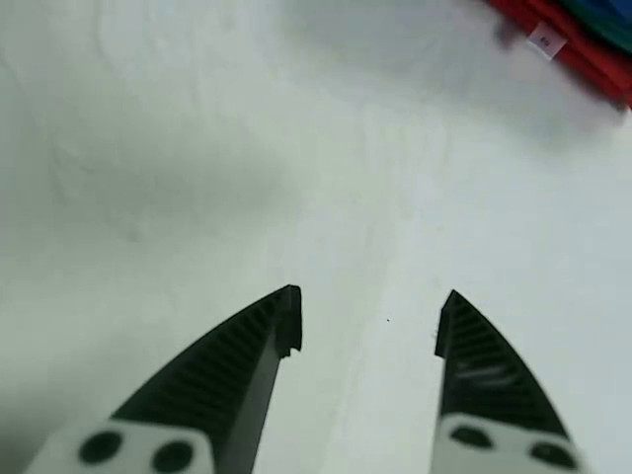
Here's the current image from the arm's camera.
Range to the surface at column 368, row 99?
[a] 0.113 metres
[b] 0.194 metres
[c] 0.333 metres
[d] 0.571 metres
b
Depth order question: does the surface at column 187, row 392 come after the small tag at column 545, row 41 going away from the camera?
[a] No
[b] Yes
a
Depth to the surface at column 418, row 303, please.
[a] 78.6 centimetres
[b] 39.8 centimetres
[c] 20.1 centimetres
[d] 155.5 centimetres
c
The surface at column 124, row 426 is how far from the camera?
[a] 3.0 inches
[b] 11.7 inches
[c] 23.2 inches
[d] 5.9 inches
a
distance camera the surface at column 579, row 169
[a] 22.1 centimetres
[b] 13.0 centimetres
a
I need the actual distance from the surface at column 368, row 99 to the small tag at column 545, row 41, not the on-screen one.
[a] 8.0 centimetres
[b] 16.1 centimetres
a
